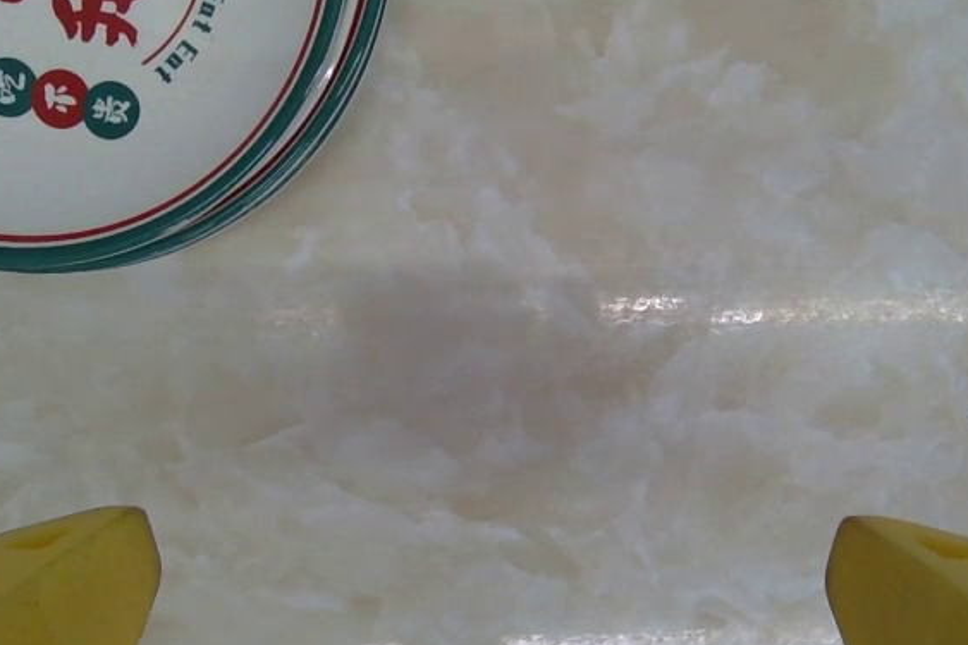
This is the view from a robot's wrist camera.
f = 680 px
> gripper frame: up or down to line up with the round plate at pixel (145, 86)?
up
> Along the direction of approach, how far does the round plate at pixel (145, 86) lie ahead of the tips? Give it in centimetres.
13.0
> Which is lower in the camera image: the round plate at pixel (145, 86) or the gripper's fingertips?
the gripper's fingertips
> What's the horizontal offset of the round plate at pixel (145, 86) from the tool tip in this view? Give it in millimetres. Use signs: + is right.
-100
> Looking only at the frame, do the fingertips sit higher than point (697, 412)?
no
